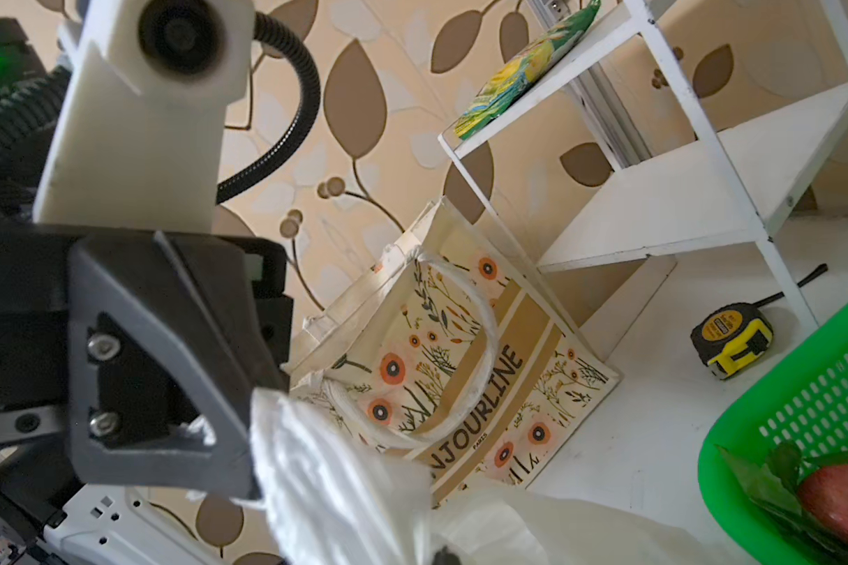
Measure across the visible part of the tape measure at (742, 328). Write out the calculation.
Physical size ≈ 6.0 cm
Opposite edges: (727, 304), (760, 356)
Size in pixels = √((760 - 727)² + (356 - 304)²) = 62 px
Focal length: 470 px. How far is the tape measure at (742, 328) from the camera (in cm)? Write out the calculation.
Depth = focal length · physical size / size in pixels = 470 · 6.0 / 62 = 45.5 cm
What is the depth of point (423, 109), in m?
0.728
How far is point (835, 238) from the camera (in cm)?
52.8
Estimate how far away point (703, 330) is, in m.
0.511
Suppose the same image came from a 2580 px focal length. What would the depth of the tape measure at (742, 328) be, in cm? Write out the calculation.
Depth = focal length · physical size / size in pixels = 2580 · 6.0 / 62 = 249.7 cm
